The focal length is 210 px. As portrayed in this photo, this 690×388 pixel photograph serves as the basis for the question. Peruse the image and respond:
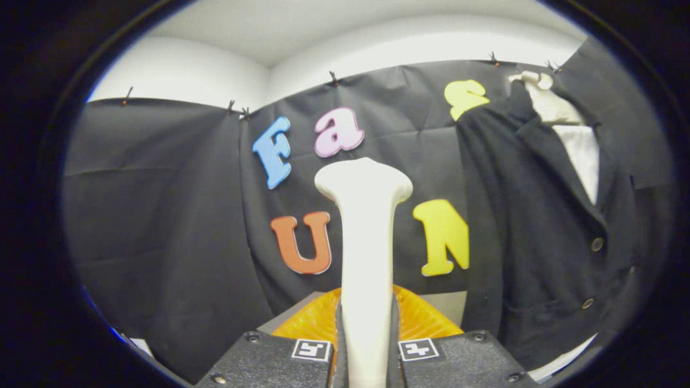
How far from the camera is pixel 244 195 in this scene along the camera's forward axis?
0.849 meters

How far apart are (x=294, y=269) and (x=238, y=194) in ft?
1.458

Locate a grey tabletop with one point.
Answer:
(450,303)

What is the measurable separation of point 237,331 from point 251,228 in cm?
54.9

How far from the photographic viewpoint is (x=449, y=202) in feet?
2.009

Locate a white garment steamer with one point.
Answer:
(365, 246)

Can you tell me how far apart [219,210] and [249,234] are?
0.612 ft

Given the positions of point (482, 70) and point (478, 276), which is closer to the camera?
point (478, 276)

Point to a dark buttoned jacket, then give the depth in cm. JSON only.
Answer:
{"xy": [543, 239], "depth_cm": 16.1}

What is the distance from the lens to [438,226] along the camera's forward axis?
0.616 meters

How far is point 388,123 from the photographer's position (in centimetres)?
70.3

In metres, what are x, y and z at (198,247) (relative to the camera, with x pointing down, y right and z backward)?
(0.212, -0.557, -0.593)

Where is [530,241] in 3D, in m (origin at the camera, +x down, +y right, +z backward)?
(0.065, 0.231, -0.172)

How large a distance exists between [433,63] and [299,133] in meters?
0.695

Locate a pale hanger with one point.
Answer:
(546, 98)

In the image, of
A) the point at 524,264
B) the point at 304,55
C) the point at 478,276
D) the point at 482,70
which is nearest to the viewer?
the point at 524,264

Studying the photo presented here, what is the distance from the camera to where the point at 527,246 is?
0.569ft

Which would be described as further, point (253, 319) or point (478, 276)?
point (253, 319)

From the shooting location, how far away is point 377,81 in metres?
0.733

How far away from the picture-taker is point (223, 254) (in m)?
0.695

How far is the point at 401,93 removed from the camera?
70.9 cm
